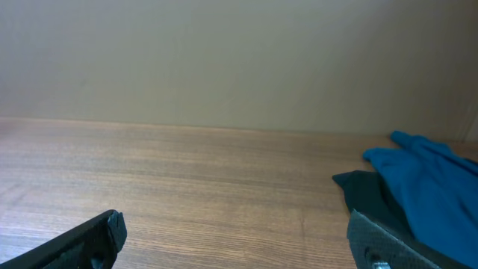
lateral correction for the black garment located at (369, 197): right
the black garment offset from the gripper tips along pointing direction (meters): 0.224
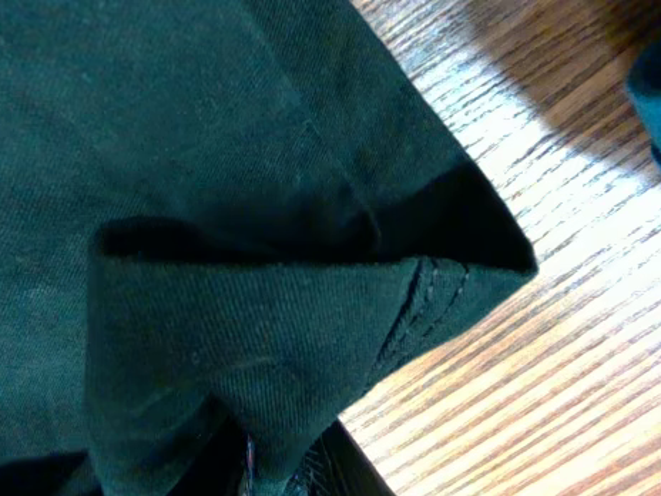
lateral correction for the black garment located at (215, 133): left
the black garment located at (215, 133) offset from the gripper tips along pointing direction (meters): 0.012
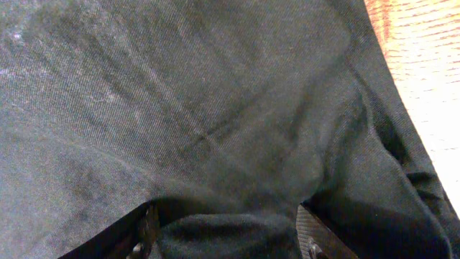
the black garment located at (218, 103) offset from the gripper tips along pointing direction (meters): 0.011
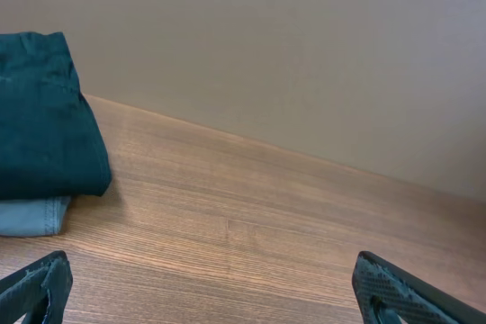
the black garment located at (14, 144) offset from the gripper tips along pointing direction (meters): 0.166
